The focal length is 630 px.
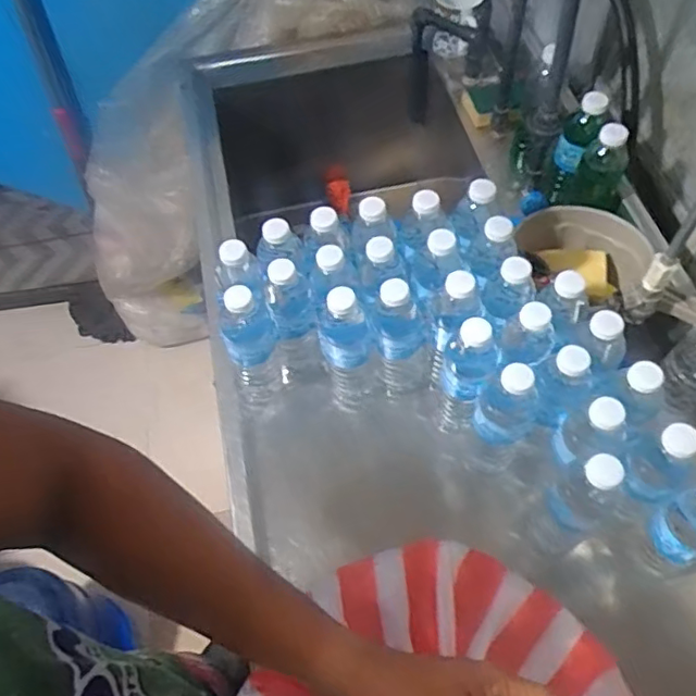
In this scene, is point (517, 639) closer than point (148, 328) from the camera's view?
Yes

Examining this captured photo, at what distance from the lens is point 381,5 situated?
1209 mm

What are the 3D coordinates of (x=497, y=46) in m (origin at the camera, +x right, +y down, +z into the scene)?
(0.259, -0.523, 1.083)

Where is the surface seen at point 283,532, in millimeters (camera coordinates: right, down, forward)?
(-78, 221, 751)

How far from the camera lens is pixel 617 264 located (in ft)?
2.834

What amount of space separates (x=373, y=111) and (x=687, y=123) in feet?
1.934

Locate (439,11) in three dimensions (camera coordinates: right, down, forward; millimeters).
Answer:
(163, -599, 1112)

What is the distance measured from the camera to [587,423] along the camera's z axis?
63.3cm

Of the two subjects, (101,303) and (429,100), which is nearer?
(429,100)

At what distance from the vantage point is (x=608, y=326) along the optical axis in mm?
639

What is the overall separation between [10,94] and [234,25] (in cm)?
54.0

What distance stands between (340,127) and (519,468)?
2.724ft

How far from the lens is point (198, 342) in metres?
1.821

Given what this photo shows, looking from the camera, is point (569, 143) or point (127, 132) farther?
point (127, 132)

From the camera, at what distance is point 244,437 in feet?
2.692

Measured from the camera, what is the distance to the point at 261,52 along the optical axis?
3.941 feet

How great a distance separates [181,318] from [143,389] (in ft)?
0.981

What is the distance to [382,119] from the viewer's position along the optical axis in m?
1.265

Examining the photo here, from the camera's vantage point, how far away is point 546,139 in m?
0.901

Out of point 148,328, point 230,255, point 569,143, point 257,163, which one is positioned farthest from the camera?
point 148,328

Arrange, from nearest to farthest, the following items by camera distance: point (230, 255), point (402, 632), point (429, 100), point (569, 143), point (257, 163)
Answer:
point (402, 632) < point (230, 255) < point (569, 143) < point (429, 100) < point (257, 163)

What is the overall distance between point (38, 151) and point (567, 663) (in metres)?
1.556

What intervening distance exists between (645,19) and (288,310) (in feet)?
2.338
